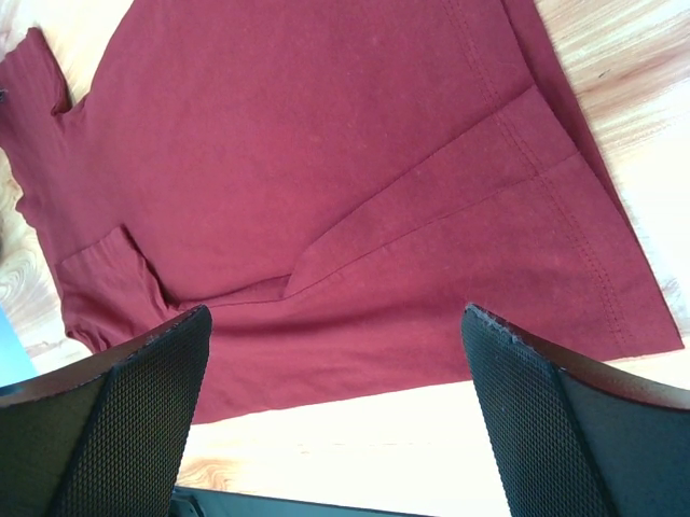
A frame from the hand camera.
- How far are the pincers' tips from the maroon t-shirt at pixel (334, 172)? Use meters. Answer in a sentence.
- Measured at the fingertips, my distance to the maroon t-shirt at pixel (334, 172) is 0.146 m.
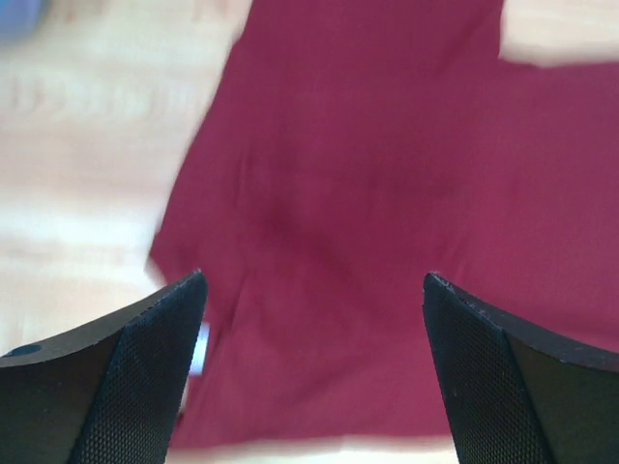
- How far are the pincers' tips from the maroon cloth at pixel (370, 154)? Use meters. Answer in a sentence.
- Measured at the fingertips, my distance to the maroon cloth at pixel (370, 154) is 0.188 m.
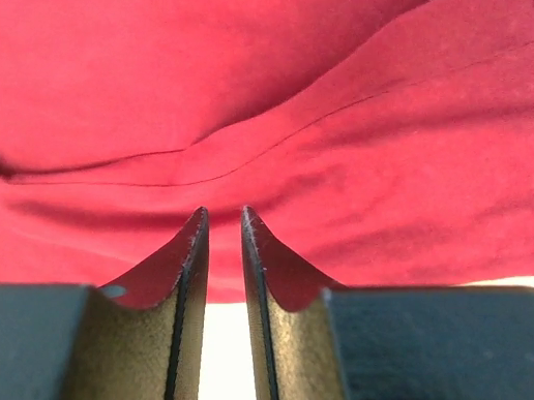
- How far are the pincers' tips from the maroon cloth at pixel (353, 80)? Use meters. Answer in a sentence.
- Measured at the fingertips, my distance to the maroon cloth at pixel (353, 80) is 0.095 m.
